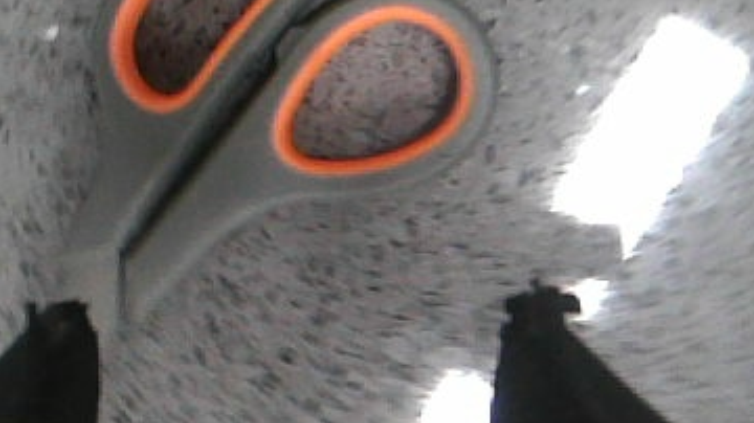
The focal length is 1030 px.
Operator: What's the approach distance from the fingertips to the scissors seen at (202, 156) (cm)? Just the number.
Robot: 10.5
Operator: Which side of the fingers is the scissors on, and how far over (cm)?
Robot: left: 1.9
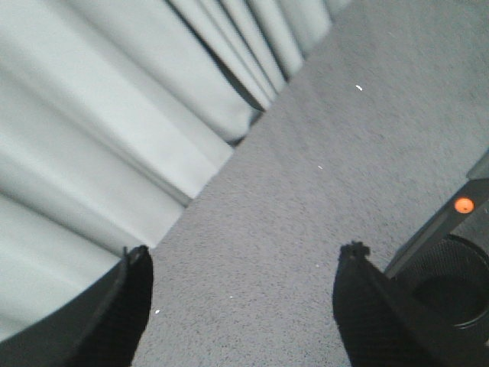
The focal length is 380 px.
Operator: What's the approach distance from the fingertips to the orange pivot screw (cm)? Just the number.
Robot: 17.3
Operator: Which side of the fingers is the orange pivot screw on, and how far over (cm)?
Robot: right: 17.7
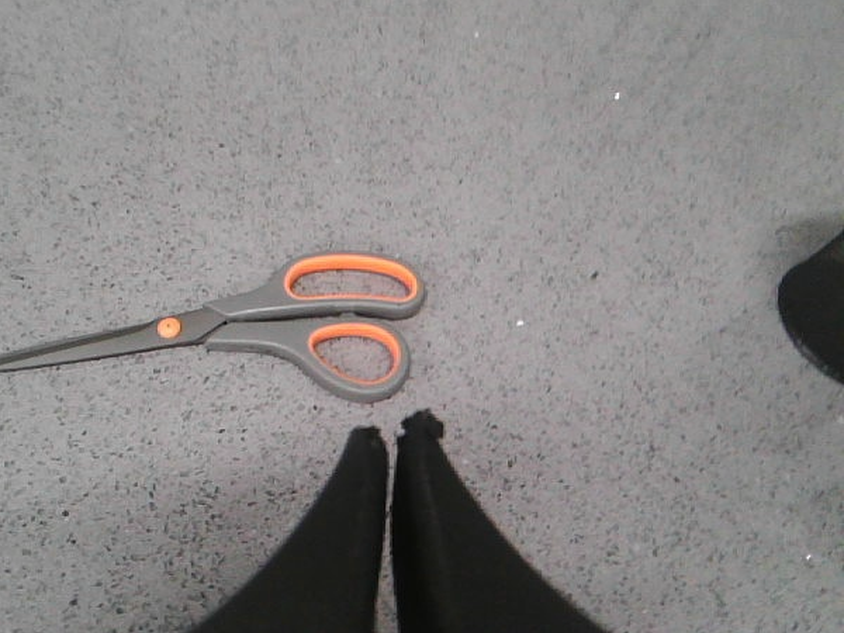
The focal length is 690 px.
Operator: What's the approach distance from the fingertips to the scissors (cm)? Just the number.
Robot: 20.3
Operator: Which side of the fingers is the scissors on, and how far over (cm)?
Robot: left: 4.9
